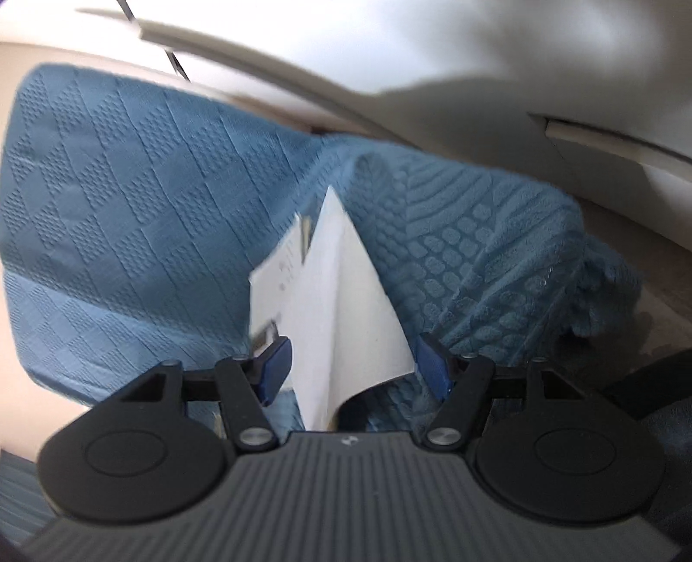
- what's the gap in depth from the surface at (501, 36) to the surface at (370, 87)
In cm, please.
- 21.9 cm
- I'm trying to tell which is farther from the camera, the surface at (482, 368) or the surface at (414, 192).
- the surface at (414, 192)
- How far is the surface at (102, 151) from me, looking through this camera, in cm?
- 32.4 cm
